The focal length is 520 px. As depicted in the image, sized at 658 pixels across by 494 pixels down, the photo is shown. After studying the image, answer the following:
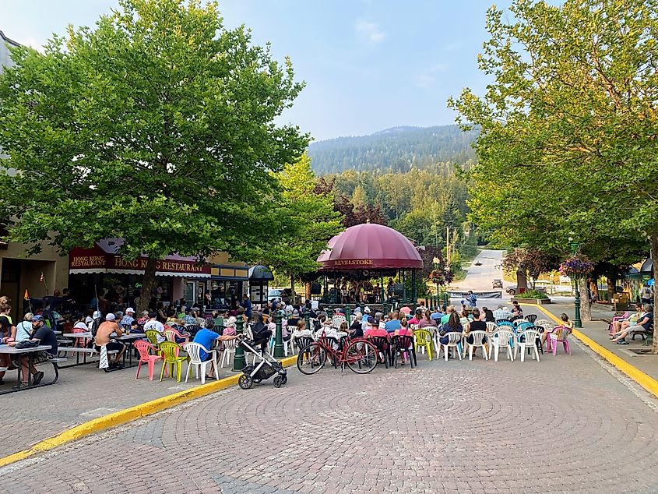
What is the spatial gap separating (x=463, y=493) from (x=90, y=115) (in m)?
13.3

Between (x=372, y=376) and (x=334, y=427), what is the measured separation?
14.4ft

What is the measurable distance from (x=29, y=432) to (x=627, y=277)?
50706 mm

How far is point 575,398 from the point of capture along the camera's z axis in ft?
29.8

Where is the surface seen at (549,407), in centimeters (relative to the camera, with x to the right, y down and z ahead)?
(354, 257, 835)

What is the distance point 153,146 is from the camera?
15820mm

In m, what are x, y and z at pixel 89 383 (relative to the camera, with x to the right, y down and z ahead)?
(-4.77, 2.72, 10.35)

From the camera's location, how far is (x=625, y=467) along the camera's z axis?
5.52m

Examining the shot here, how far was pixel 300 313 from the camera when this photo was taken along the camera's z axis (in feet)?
69.5

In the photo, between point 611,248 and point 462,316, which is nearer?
point 462,316

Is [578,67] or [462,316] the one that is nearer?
[578,67]

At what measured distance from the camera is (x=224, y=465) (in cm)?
563

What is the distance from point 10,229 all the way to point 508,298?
5222 centimetres

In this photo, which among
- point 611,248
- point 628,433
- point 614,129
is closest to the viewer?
point 628,433

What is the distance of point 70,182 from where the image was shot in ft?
50.9

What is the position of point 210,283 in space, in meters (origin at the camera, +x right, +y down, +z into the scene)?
(-7.47, 2.28, 32.84)

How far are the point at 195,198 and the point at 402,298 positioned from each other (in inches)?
696

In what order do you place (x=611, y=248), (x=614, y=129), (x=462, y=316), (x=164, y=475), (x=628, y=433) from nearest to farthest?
1. (x=164, y=475)
2. (x=628, y=433)
3. (x=614, y=129)
4. (x=462, y=316)
5. (x=611, y=248)

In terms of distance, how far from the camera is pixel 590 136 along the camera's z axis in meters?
12.1

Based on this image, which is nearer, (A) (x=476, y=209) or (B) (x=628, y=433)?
(B) (x=628, y=433)

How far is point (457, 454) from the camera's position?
5.93 m

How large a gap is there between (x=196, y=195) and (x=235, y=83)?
3.80m

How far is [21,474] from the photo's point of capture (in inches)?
215
